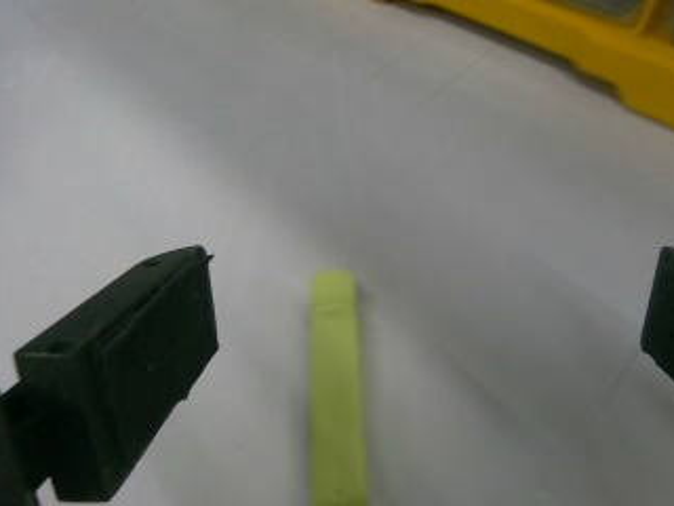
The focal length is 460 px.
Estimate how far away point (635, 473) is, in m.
0.12
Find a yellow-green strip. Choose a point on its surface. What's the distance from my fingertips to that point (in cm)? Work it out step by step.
Where the fingertips would meet: at (427, 279), depth ≈ 11.2 cm
Yellow-green strip: at (340, 420), depth ≈ 11.9 cm
Forward = object depth - fingertip depth = 11.9 - 11.2 = 0.7 cm
Right of the fingertips ≈ -2.2 cm
Down from the fingertips ≈ 3.7 cm
Total distance = √(forward² + right² + down²) = √(0.7² + (-2.2)² + 3.7²) = 4.4 cm
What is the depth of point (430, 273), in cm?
15.2
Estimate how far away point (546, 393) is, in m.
0.13
